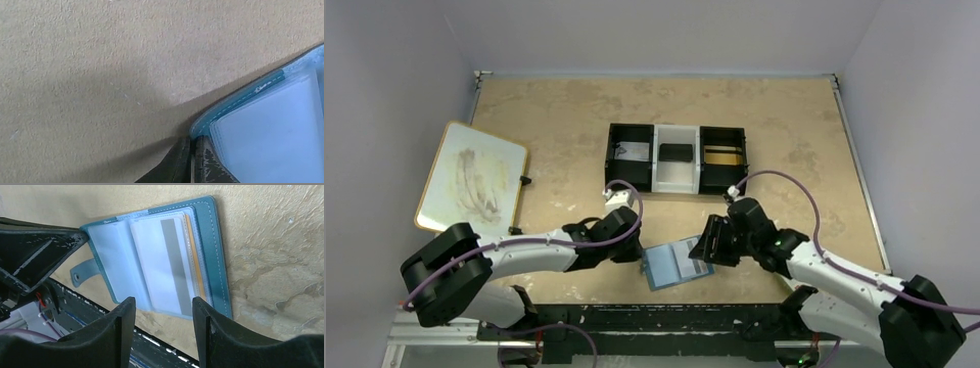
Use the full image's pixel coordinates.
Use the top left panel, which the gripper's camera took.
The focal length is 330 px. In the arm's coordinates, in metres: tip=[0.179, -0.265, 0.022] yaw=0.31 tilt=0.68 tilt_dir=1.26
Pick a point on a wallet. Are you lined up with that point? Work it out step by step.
Wallet: pixel (293, 136)
Going straight down, the gripper lands at: (185, 134)
Offset right in the picture ~ 0.058 m
Offset up in the picture ~ -0.009 m
Picture right, in the arm's axes = (cos(yaw), sin(yaw)) = (cos(0.31), sin(0.31)) = (0.952, 0.305)
Picture up, in the arm's axes = (-sin(yaw), cos(yaw)) = (-0.305, 0.952)
Move = offset right * picture right + offset up * picture up = 0.058 * (0.952, 0.305) + (-0.009) * (-0.305, 0.952) = (0.058, 0.009) m
New position = tip + move = (0.179, -0.265) + (0.058, 0.009) = (0.237, -0.256) m
Distance to move = sqrt(0.058**2 + 0.009**2) = 0.059 m
Lined up (within 0.02 m)? 0.059 >= 0.02, so no
